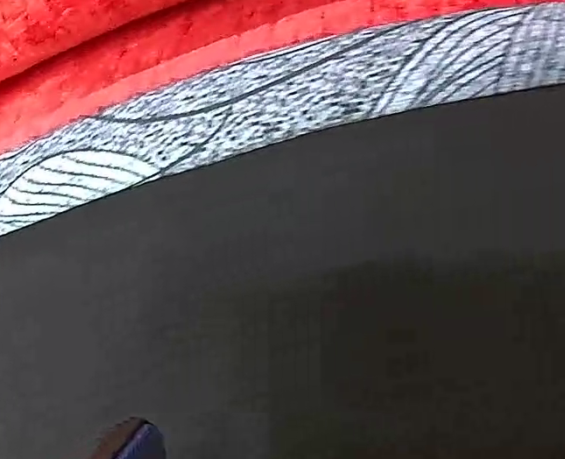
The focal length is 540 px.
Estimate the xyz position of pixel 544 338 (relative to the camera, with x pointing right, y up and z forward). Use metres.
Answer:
(0.069, -0.029, 0.128)

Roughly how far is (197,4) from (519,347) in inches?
8.21

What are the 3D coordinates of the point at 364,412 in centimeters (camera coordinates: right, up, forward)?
(2.1, -4.9, 13.7)

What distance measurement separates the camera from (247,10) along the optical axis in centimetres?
23.3

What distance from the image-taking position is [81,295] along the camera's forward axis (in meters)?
0.188

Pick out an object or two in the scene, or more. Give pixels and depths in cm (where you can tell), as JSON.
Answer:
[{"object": "blue-grey patterned strip", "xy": [382, 90]}, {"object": "dark pants", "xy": [426, 335], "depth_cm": 14.1}]

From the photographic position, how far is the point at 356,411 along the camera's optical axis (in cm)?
13.8

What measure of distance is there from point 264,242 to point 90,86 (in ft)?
0.479

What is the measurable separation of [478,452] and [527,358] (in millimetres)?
28

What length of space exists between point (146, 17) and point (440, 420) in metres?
0.228

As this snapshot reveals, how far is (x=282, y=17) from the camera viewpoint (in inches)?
8.87

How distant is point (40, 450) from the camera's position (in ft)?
0.553

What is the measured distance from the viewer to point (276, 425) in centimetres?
14.5

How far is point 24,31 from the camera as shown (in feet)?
0.740

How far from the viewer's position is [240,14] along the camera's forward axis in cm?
23.3
